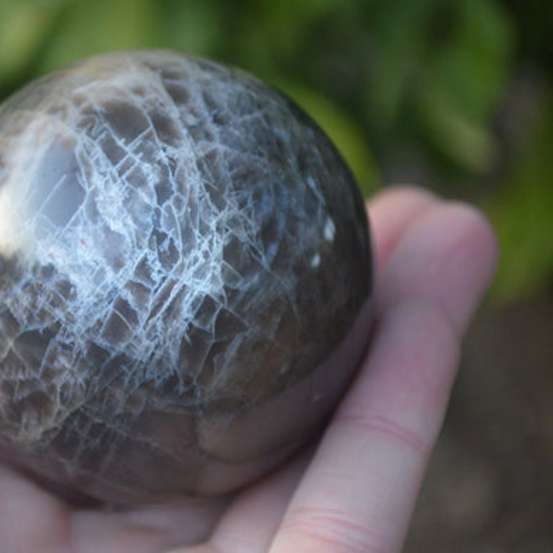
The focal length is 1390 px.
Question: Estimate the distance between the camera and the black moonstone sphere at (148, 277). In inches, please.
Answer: About 8 in.

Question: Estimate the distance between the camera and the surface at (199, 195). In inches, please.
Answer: About 8 in.

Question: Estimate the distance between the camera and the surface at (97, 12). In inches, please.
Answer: About 10 in.

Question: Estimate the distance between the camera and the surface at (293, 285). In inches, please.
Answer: About 8 in.

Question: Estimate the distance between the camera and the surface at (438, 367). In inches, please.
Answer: About 9 in.

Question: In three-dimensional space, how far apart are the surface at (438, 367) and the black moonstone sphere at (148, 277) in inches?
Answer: About 2 in.

